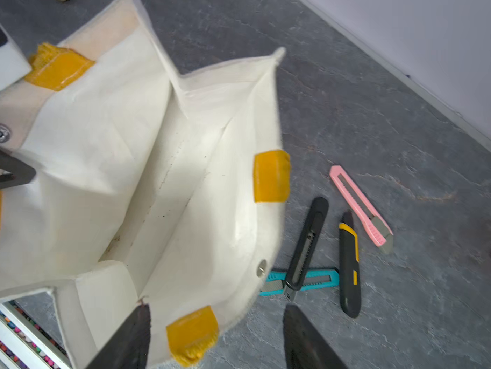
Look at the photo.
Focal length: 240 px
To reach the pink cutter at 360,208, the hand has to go right.
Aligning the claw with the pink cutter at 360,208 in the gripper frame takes 9.8 in right and 4.8 in down.
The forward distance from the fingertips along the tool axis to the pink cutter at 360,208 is 11.2 in.
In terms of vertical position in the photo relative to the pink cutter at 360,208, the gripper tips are further down.
